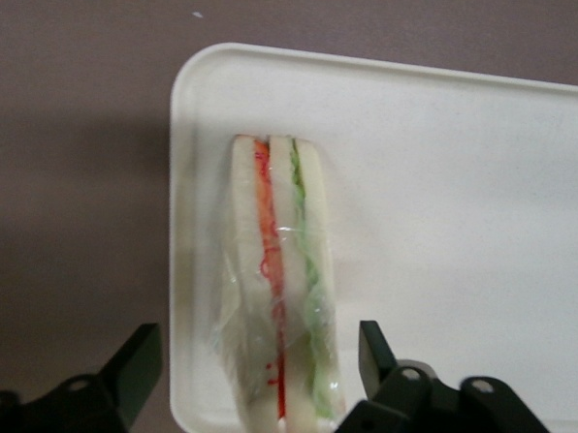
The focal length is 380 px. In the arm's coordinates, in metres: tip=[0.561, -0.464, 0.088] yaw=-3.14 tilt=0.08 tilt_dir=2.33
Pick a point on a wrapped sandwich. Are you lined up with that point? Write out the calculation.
Wrapped sandwich: pixel (282, 277)
Where the gripper would land: (285, 316)
Gap right in the image ≈ -0.001 m
Gap up in the image ≈ 0.015 m
Image right, in the arm's axes = (cos(yaw), sin(yaw)) = (cos(-3.14), sin(-3.14)) = (-1.000, -0.002)
Image up, in the arm's axes = (-sin(yaw), cos(yaw)) = (0.002, -1.000)
Move = gap right × image right + gap up × image up = -0.001 × (-1.000, -0.002) + 0.015 × (0.002, -1.000) = (0.001, -0.015) m
New position = tip + move = (0.561, -0.464) + (0.001, -0.015) = (0.562, -0.479) m
Distance to move = √(0.001² + (-0.015)²) = 0.015 m
Lined up (within 0.02 m)? 0.015 < 0.02, so yes
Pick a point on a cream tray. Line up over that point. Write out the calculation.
Cream tray: pixel (465, 210)
Where the gripper would land: (285, 316)
Gap right in the image ≈ 0.118 m
Gap up in the image ≈ 0.028 m
Image right, in the arm's axes = (cos(yaw), sin(yaw)) = (cos(-3.14), sin(-3.14)) = (-1.000, -0.002)
Image up, in the arm's axes = (-sin(yaw), cos(yaw)) = (0.002, -1.000)
Move = gap right × image right + gap up × image up = 0.118 × (-1.000, -0.002) + 0.028 × (0.002, -1.000) = (-0.118, -0.028) m
New position = tip + move = (0.561, -0.464) + (-0.118, -0.028) = (0.443, -0.492) m
Distance to move = √((-0.118)² + (-0.028)²) = 0.121 m
Lined up already (within 0.02 m)? 0.121 ≥ 0.02, so no
